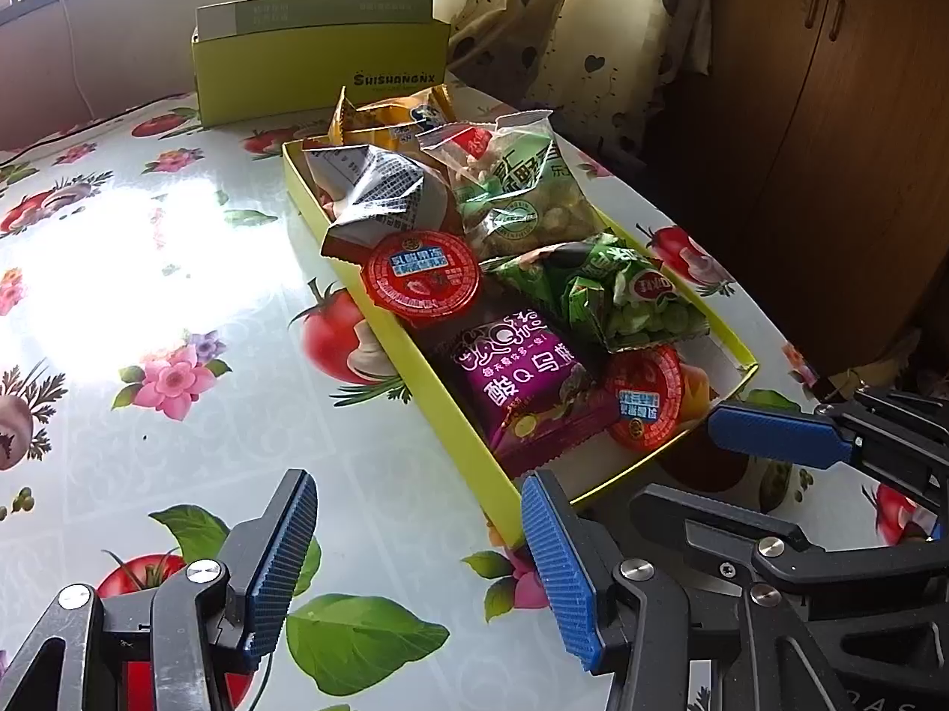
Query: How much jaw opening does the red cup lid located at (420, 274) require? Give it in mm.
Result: About 47 millimetres.
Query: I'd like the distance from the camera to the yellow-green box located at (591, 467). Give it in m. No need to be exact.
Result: About 0.18 metres.
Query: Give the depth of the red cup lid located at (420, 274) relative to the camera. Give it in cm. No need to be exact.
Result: About 18 centimetres.
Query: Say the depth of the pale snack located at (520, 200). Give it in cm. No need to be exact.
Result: About 20 centimetres.
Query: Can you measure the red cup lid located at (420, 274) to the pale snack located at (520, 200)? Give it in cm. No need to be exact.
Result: About 6 centimetres.
